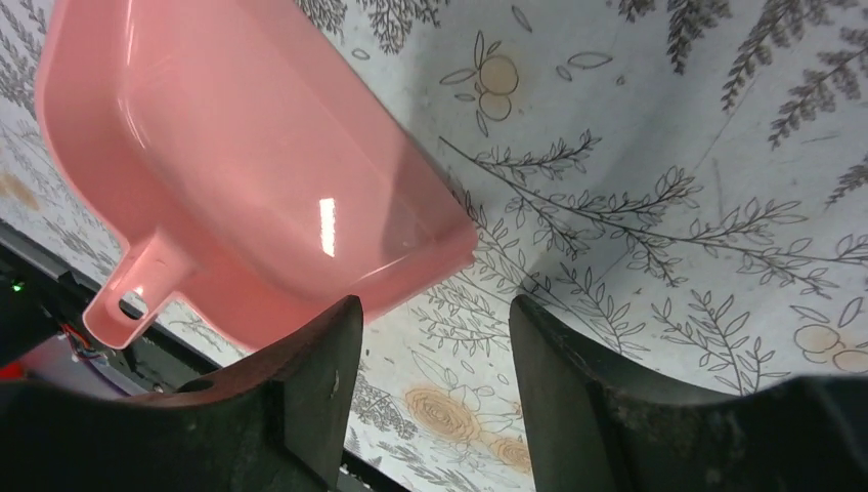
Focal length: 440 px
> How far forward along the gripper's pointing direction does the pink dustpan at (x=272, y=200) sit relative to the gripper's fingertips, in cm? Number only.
4.7
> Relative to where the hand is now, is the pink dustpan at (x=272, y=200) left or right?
left
